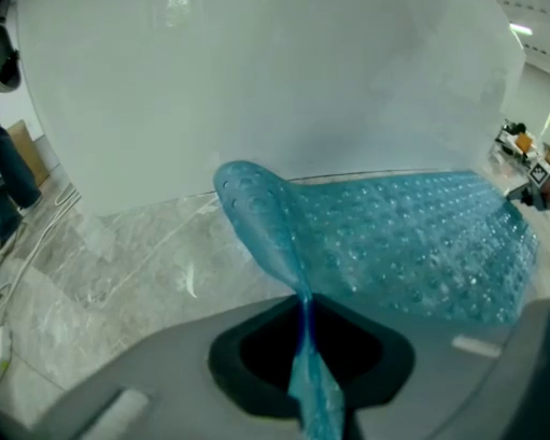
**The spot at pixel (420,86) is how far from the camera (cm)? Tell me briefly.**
It's about 18.7 centimetres away.

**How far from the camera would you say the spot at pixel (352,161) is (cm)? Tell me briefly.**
Depth: 32.5 centimetres.

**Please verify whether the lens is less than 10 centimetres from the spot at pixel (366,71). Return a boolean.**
false

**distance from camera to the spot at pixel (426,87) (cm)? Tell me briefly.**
Close to 18.6 centimetres.

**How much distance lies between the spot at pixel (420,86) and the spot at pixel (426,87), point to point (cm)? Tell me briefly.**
Roughly 2.3 centimetres in a straight line.

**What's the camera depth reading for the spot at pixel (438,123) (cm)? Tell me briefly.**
Roughly 24.2 centimetres.

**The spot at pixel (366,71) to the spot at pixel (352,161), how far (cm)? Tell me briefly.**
Somewhere around 18.6 centimetres.

